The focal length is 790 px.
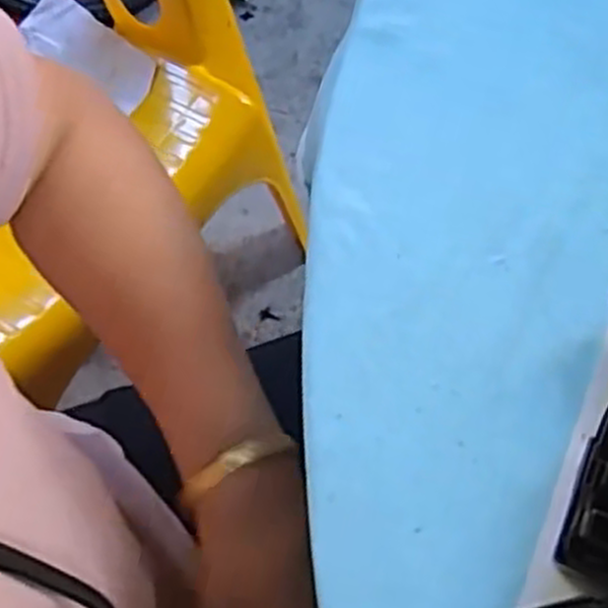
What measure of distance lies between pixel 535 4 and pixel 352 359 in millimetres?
184

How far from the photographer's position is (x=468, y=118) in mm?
313

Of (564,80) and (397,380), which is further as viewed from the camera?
(564,80)

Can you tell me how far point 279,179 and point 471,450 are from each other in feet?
2.46

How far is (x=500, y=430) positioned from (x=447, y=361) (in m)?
0.03

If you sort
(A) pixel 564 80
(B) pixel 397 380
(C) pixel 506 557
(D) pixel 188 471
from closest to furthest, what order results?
(C) pixel 506 557 → (B) pixel 397 380 → (A) pixel 564 80 → (D) pixel 188 471

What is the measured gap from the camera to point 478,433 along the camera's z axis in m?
0.26

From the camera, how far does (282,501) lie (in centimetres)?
35.5

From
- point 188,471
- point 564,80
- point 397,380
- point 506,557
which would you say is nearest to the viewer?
point 506,557

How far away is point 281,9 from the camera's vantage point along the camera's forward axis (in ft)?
4.94

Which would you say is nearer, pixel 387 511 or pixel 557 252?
pixel 387 511

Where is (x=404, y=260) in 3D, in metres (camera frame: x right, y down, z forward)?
(0.038, -0.017, 0.292)

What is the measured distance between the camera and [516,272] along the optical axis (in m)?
0.28

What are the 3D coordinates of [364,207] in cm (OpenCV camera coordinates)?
(2.4, -3.8, 30.2)

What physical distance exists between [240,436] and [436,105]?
163 millimetres

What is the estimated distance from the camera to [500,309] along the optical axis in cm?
27.6

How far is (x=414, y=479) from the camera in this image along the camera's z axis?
10.16 inches

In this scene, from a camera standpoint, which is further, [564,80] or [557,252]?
[564,80]

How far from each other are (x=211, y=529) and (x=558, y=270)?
0.590 feet

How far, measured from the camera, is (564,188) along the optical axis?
29.2cm

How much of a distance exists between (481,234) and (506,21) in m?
0.11

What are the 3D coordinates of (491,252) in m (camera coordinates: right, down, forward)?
(0.070, -0.019, 0.286)

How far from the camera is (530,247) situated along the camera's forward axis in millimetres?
284
